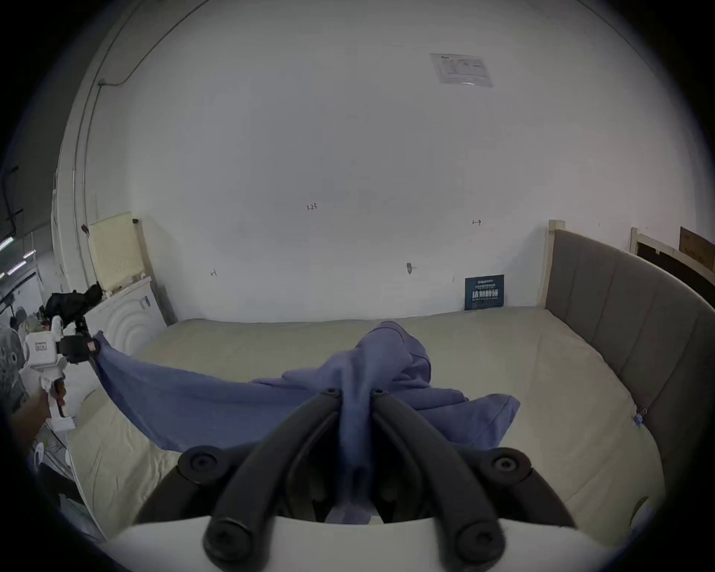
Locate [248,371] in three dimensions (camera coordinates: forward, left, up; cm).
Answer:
(61.1, 36.4, -28.3)

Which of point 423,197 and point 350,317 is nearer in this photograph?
point 423,197

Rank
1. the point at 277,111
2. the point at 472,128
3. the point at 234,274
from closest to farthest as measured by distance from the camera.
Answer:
1. the point at 472,128
2. the point at 277,111
3. the point at 234,274

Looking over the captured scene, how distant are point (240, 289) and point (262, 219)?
38.7 cm

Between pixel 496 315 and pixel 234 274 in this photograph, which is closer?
pixel 496 315

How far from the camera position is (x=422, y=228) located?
737 mm

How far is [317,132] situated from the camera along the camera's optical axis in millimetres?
657

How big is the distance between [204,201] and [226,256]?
313 millimetres

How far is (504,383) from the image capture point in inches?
15.83

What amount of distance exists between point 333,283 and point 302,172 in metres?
0.464

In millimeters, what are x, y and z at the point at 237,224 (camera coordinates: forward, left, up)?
(846, 549, 283)

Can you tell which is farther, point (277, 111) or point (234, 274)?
point (234, 274)

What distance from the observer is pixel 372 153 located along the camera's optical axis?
0.665 metres

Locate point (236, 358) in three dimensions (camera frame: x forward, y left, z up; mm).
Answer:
(681, 452, -270)

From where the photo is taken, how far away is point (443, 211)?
2.298 feet

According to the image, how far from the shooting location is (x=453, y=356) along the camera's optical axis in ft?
1.807

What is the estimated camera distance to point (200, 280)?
100.7 centimetres

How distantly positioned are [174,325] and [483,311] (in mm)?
1712

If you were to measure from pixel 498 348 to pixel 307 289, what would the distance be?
0.758 metres

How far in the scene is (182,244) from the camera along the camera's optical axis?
3.113 ft

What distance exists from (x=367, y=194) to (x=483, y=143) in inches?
19.35

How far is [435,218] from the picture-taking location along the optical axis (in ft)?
2.342

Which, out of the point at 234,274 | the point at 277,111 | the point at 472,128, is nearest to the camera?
the point at 472,128
